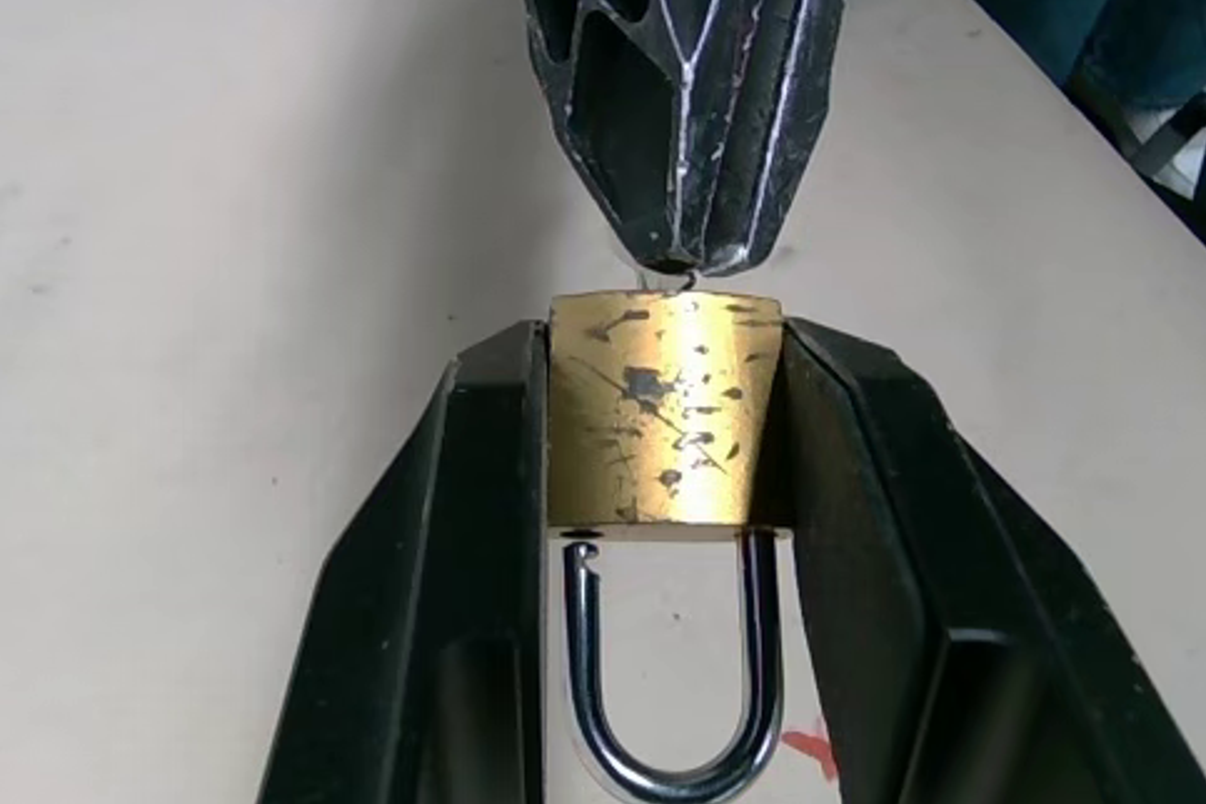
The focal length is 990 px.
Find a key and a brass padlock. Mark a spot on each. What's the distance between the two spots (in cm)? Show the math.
Key: at (672, 275), depth ≈ 9.5 cm
Brass padlock: at (667, 403), depth ≈ 9.6 cm
Offset across the image ≈ 1.2 cm
Depth offset = 9.6 − 9.5 = 0.1 cm
Distance = √(offset across the image² + depth offset²) = √(1.2² + 0.1²) = 1.2 cm
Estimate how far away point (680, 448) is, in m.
0.095
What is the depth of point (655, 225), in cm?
9.1
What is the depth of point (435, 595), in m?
0.066
